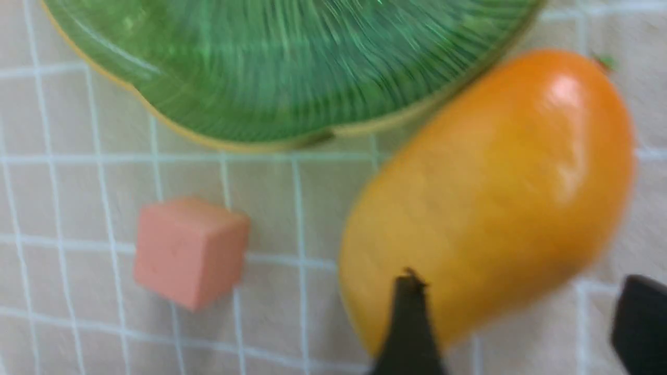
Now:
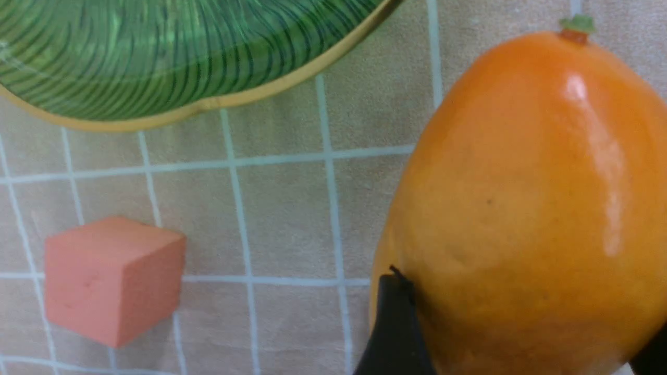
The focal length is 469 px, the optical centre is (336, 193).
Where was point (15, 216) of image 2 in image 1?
[103, 196]
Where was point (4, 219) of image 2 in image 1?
[93, 198]
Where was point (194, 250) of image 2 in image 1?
[256, 233]
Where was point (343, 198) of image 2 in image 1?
hidden
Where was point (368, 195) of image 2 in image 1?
hidden
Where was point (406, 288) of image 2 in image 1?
on the gripper
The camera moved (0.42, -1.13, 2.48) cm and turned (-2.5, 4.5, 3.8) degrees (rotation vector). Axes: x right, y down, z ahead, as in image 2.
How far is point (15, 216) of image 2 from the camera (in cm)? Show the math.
Same point in image 1: (103, 196)
Lens distortion: small
Corrected for the turn = (103, 196) rotated by (2.5, -4.5, -3.8) degrees = (55, 193)
Parallax in x = 55 - 15 = 40 px
Pixels from centre = 55 - 336 = -281 px
Depth = (focal length · move right - pixels from centre · move ahead) / parallax = (469 · 0.42 - (-281) · 2.48) / 40 = (196.98 - (-696.88)) / 40 = 893.86 / 40 = 22.3 cm
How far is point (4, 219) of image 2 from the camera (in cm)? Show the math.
Same point in image 1: (93, 198)
Lens distortion: small
Corrected for the turn = (93, 198) rotated by (2.5, -4.5, -3.8) degrees = (45, 195)
Parallax in x = 45 - 4 = 41 px
Pixels from centre = 45 - 336 = -291 px
Depth = (focal length · move right - pixels from centre · move ahead) / parallax = (469 · 0.42 - (-291) · 2.48) / 41 = (196.98 - (-721.68)) / 41 = 918.66 / 41 = 22.4 cm
